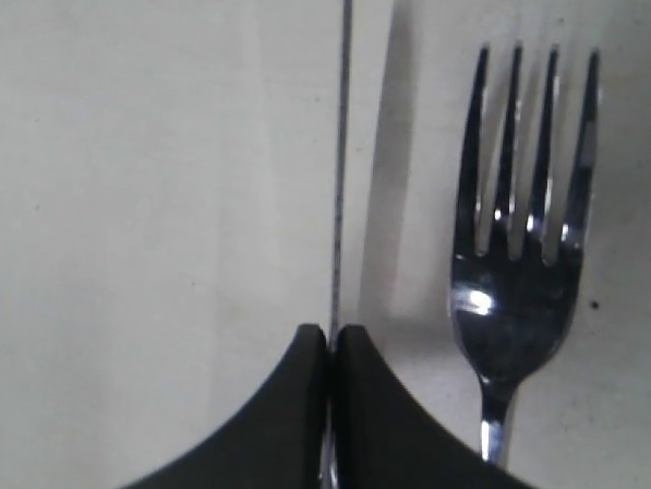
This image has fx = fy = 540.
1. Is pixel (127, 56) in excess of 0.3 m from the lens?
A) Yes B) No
B)
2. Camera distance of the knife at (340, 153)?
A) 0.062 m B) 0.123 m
B)
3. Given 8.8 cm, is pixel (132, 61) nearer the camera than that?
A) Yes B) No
B)
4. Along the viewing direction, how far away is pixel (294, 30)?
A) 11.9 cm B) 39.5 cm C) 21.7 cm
A)
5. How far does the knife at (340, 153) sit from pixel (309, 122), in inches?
0.4 in
